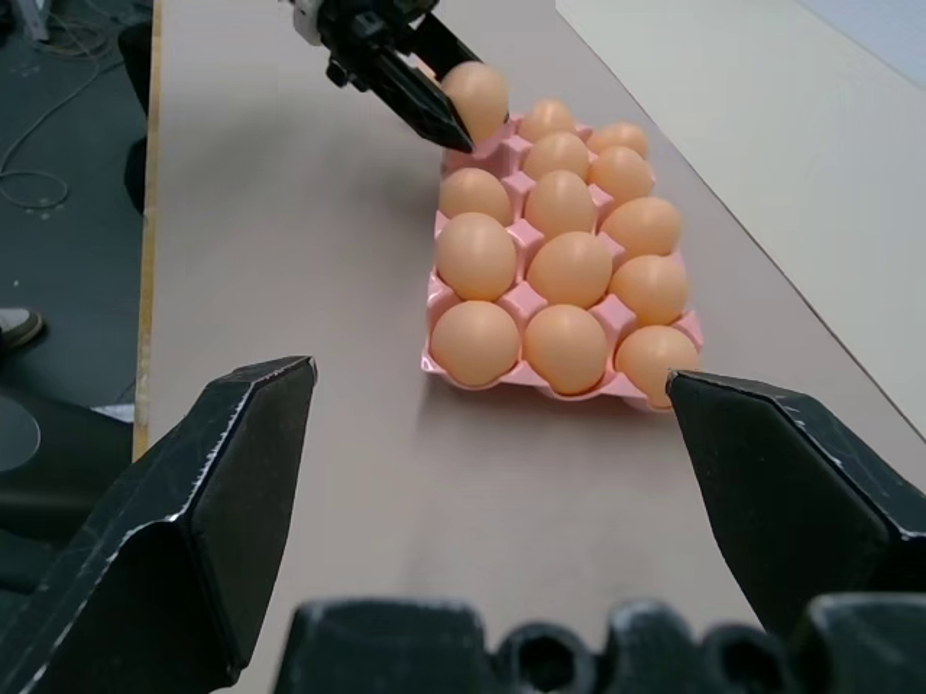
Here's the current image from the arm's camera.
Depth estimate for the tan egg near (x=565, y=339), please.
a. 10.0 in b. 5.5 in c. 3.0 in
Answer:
a. 10.0 in
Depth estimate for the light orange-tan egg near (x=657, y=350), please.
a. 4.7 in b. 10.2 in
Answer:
b. 10.2 in
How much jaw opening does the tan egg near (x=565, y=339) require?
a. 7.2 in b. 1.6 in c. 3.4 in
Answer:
b. 1.6 in
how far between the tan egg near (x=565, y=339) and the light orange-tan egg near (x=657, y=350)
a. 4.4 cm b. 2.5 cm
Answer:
a. 4.4 cm
